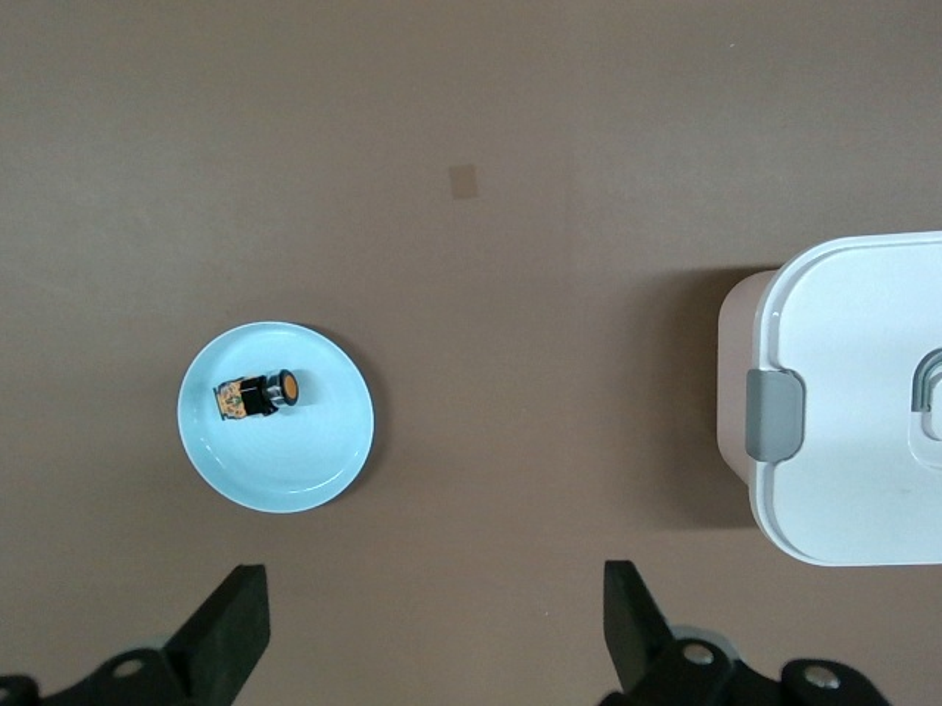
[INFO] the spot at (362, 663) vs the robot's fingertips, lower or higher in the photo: lower
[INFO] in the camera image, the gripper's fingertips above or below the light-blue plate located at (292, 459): below
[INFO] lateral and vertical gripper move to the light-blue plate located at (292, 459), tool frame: 17.0 centimetres left, 7.1 centimetres down
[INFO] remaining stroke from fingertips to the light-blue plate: 38.9 centimetres
